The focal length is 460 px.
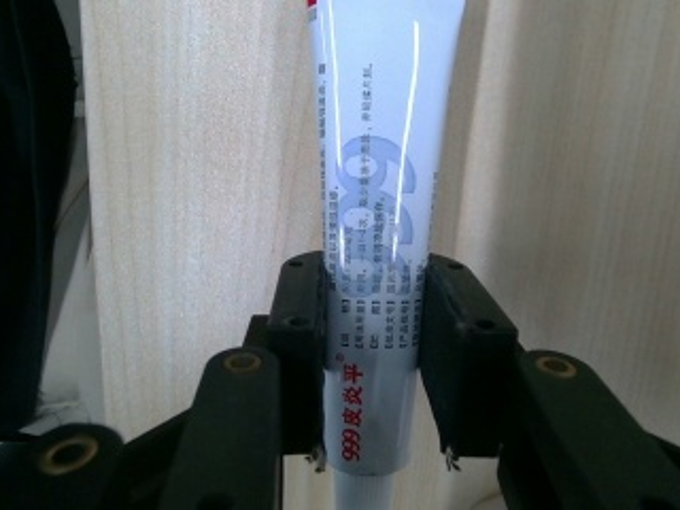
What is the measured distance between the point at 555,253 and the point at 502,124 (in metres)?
0.038

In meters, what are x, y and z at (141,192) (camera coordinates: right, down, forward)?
(-0.057, -0.018, 0.131)

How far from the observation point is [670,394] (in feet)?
0.431

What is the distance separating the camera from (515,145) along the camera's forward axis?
12.1 cm

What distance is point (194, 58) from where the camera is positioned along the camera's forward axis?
0.123m

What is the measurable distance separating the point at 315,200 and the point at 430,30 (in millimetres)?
58

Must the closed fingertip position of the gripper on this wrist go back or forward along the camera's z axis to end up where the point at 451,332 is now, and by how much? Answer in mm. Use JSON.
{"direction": "back", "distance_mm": 35}

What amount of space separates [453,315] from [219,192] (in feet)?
0.258

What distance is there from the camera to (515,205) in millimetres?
124

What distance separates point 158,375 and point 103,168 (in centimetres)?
6.4

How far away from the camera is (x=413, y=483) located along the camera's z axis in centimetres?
14.3

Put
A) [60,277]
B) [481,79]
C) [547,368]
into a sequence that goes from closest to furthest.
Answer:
[547,368]
[481,79]
[60,277]

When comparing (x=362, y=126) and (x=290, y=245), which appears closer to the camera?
(x=362, y=126)

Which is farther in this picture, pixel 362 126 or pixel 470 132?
pixel 470 132

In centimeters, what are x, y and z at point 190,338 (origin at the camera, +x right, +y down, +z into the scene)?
(-4.6, 2.5, 13.9)

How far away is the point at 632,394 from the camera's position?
13.2 centimetres

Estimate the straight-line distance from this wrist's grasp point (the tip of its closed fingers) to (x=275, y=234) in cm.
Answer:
3.2

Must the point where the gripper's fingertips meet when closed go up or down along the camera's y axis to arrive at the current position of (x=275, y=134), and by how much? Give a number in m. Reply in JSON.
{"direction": "up", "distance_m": 0.039}

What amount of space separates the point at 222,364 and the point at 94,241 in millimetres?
89

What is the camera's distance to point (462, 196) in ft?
0.409

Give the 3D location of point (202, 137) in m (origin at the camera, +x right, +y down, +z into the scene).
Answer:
(-0.038, -0.033, 0.127)

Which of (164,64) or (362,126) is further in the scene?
(164,64)

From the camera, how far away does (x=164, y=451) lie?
0.209 ft

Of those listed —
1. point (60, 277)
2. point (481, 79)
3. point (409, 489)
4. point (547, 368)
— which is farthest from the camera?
point (60, 277)

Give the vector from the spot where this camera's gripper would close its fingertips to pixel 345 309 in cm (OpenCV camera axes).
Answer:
(-0.4, 0.4, -2.1)

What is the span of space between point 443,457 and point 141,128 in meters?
0.130

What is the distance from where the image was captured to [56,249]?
221mm
